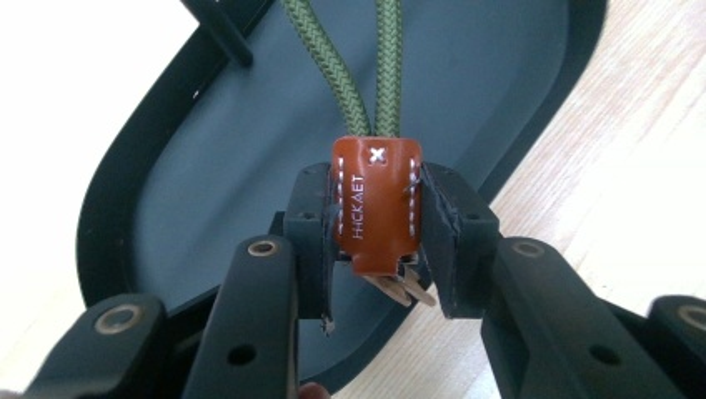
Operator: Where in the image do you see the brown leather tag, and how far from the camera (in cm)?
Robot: [377, 203], 9.4 cm
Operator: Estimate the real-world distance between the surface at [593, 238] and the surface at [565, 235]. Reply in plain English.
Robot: Around 1.4 cm, point to point.
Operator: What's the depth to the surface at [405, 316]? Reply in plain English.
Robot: The camera is 17.9 cm from the surface at [405, 316].
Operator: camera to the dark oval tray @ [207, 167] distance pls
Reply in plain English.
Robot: Its depth is about 19.3 cm.
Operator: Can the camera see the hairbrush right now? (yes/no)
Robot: No
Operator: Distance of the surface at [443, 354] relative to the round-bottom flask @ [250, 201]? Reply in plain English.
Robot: I don't see any round-bottom flask in this image.
